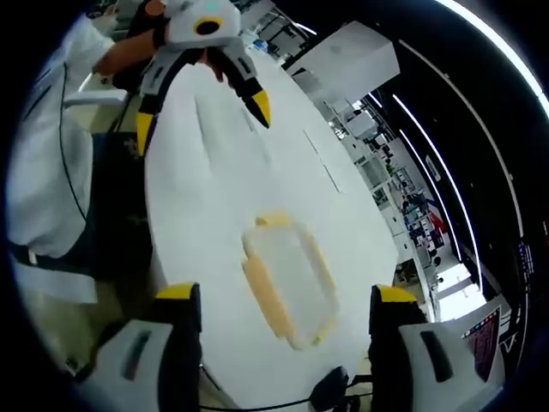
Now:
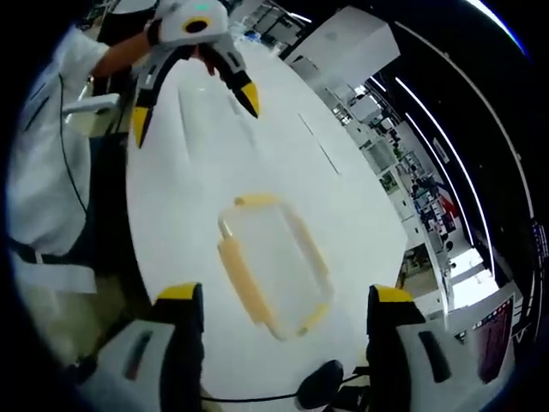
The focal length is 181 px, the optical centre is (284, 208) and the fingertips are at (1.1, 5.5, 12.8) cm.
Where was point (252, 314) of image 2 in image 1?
[274, 328]
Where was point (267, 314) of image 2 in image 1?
[286, 328]
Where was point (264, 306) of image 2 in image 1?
[284, 321]
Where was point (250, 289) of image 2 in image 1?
[273, 305]
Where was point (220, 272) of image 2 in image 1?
[245, 288]
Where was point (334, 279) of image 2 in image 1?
[339, 294]
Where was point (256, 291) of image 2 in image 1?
[278, 308]
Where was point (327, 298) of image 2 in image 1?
[334, 312]
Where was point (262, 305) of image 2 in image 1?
[282, 319]
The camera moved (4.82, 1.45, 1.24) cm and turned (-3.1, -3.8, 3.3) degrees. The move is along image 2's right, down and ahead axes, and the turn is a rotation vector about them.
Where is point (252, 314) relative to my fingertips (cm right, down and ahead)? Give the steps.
Match in image 1: (274, 328)
Lens distortion: too large to triangulate
Estimated depth ≈ 19.1 cm
Right of the camera ≈ -3.9 cm
Down from the camera ≈ 12.8 cm
From the fingertips = (right, down, depth) − fingertips = (-3.9, 12.8, 19.1) − (1.1, 5.5, 12.8) = (-5.0, 7.3, 6.3) cm
Would closing now pinch that exact spot? no
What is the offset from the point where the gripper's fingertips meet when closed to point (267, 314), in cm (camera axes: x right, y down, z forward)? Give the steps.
Match in image 1: (286, 328)
Lens distortion: too large to triangulate
Estimated depth ≈ 19.4 cm
Right of the camera ≈ -2.1 cm
Down from the camera ≈ 13.0 cm
From the fingertips = (right, down, depth) − fingertips = (-2.1, 13.0, 19.4) − (1.1, 5.5, 12.8) = (-3.2, 7.5, 6.6) cm
Would closing now pinch that exact spot? no
